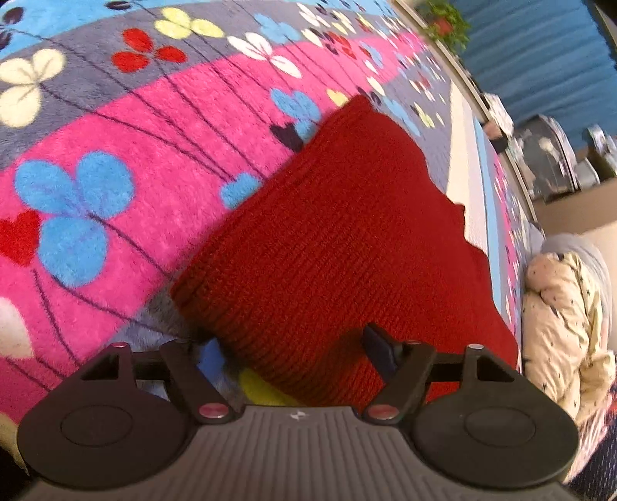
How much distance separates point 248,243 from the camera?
0.142 metres

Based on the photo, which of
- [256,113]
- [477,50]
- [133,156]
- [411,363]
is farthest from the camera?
[477,50]

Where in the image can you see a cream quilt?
(559, 320)

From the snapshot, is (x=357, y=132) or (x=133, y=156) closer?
(x=133, y=156)

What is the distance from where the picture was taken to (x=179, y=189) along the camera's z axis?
15.4cm

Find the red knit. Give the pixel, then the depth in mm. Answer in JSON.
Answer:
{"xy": [339, 247], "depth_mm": 171}

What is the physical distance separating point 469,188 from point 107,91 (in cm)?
68.5

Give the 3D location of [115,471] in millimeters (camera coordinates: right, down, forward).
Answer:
(-35, 40, 34)

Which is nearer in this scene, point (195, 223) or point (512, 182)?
point (195, 223)

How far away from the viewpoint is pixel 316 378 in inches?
5.33

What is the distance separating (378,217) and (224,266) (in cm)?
12.1

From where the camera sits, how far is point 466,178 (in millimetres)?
579

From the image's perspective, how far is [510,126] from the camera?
1.520 meters

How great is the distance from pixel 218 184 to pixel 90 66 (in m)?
0.133

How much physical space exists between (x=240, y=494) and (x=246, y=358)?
0.317ft

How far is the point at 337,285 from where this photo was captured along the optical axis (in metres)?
0.159

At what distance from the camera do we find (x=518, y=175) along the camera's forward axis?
5.356 feet

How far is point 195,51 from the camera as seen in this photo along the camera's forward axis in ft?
0.597

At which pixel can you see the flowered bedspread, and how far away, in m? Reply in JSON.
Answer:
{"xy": [127, 193], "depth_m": 0.133}

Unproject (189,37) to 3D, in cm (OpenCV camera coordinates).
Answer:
(-9.6, -19.2, 18.1)
